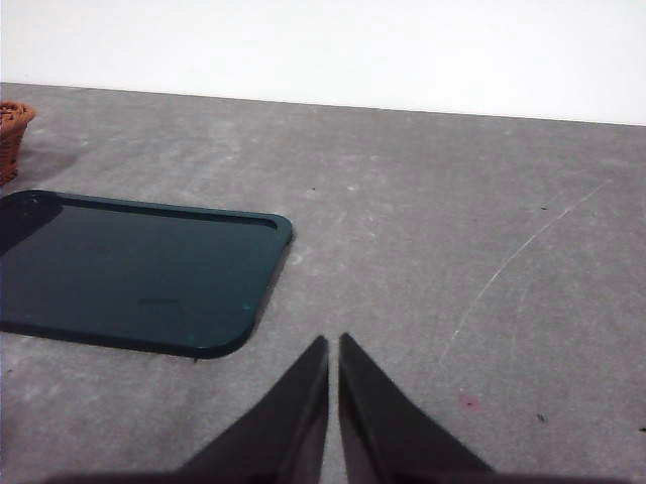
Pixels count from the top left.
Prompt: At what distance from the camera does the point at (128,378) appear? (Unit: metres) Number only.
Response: 0.258

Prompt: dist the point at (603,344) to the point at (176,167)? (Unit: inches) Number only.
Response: 16.7

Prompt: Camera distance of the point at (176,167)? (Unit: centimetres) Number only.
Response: 49.6

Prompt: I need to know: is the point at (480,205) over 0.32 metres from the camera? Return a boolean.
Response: true

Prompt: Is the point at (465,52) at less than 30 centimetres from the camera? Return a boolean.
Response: false

